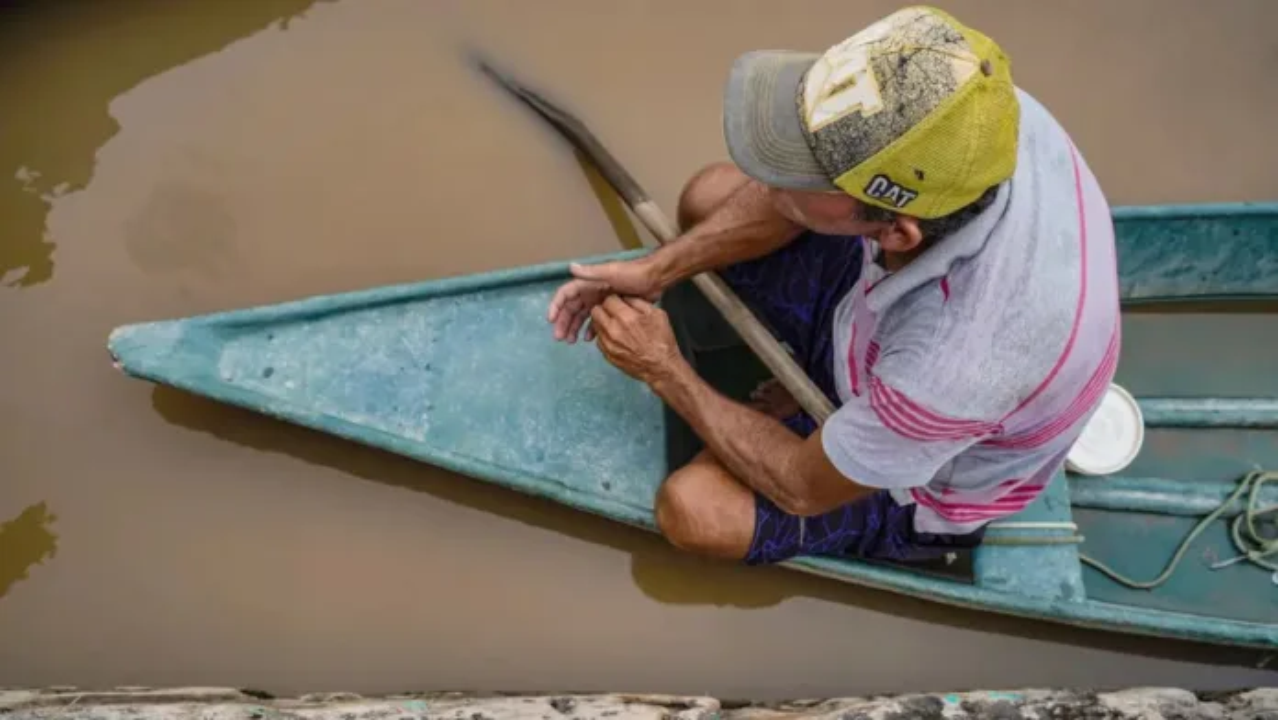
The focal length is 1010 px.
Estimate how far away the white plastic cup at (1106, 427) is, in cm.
255.9
